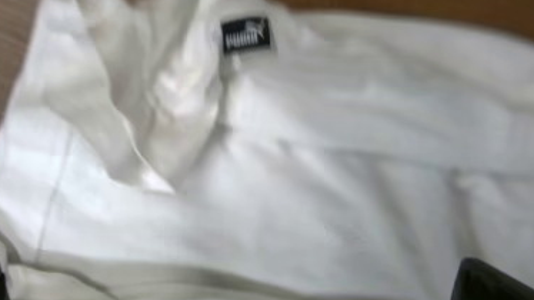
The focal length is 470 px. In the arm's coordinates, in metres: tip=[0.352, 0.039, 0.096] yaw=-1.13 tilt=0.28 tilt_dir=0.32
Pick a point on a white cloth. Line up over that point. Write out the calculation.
White cloth: at (237, 203)
Where the gripper would land: (222, 146)
Offset right in the image ~ 0.007 m
Offset up in the image ~ -0.028 m
Image right, in the arm's axes = (cos(yaw), sin(yaw)) = (cos(-1.13), sin(-1.13)) = (0.427, -0.904)
Image up, in the arm's axes = (-sin(yaw), cos(yaw)) = (0.904, 0.427)
Move = offset right * image right + offset up * image up = 0.007 * (0.427, -0.904) + (-0.028) * (0.904, 0.427) = (-0.022, -0.018) m
Target = tip + move = (0.352, 0.039) + (-0.022, -0.018) = (0.330, 0.021) m
Length of the move = sqrt((-0.022)**2 + (-0.018)**2) = 0.028 m
Lined up already (within 0.02 m)? 0.028 >= 0.02, so no
